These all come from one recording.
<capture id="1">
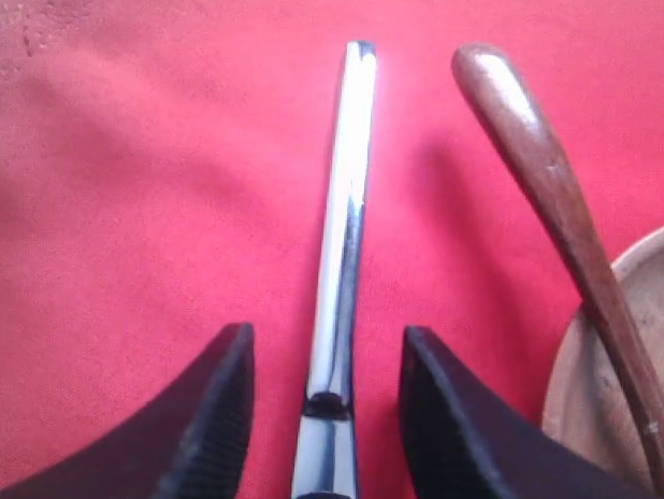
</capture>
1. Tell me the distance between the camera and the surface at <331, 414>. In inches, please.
4.8
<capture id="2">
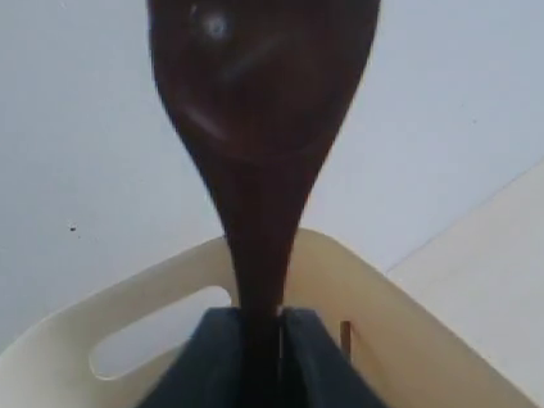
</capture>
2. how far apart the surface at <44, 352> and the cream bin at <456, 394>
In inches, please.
7.1
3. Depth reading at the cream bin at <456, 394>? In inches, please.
9.8
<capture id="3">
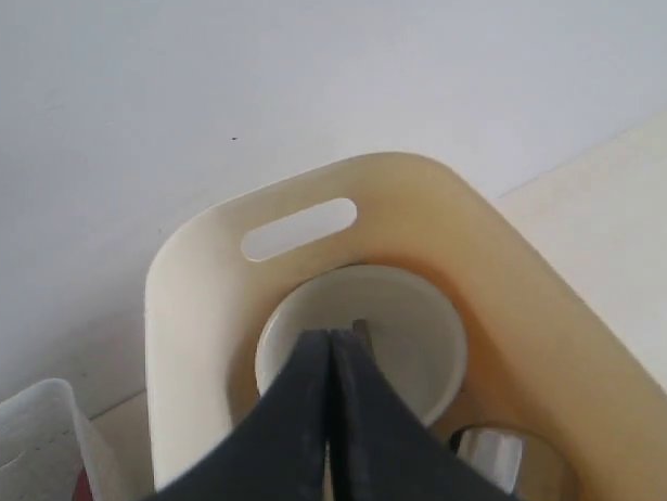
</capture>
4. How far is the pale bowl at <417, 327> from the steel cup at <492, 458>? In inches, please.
4.6
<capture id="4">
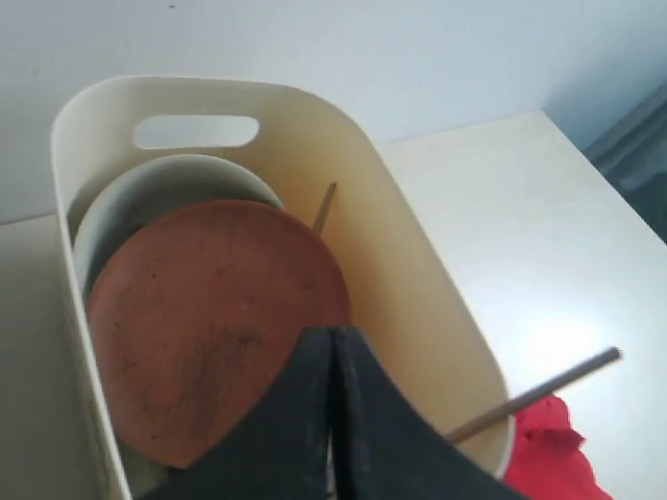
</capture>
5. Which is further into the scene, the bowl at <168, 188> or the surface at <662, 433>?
surface at <662, 433>
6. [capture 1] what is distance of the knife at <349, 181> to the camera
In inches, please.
5.6
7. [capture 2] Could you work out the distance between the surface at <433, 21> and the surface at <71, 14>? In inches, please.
9.5
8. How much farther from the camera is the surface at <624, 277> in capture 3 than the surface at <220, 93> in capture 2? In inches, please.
11.7
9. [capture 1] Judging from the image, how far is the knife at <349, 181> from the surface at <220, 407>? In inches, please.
2.9
